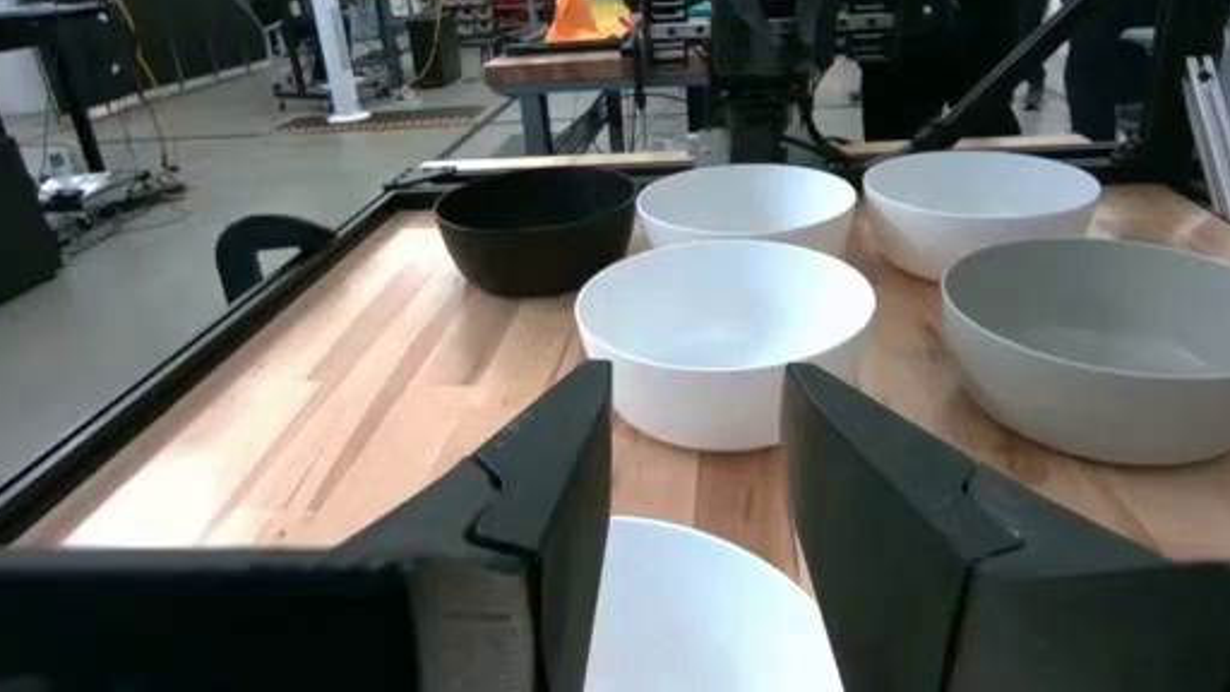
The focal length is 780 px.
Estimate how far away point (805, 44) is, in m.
0.574
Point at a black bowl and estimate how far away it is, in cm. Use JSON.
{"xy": [529, 246], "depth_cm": 56.0}
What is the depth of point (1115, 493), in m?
0.340
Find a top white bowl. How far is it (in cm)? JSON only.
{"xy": [974, 186], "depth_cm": 61.8}
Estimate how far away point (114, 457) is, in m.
0.423
